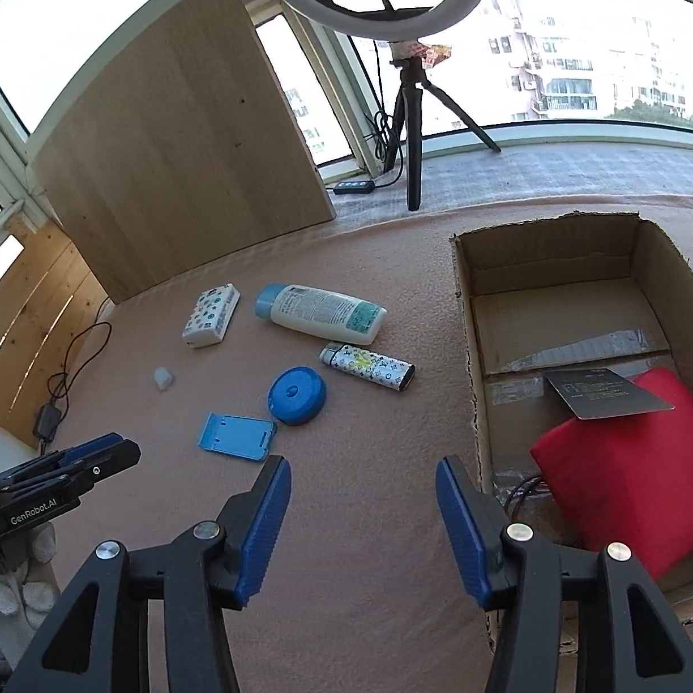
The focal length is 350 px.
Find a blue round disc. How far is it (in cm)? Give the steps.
Location: (298, 393)
Opposite edges: (279, 419), (315, 371)
Size in the image = sqrt((315 - 279)^2 + (419 - 371)^2) = 60 px
Physical size: about 4.8 cm
Distance = focal length * physical size / size in the image = 350 * 4.8 / 60 = 28.0 cm
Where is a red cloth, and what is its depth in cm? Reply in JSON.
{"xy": [647, 482], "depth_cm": 11.3}
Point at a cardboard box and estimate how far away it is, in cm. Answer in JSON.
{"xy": [575, 288], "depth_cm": 24.2}
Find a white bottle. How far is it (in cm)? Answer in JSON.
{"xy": [324, 314], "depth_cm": 29.8}
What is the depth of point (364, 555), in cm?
20.1
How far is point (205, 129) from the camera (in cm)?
35.4
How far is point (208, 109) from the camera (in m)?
0.330
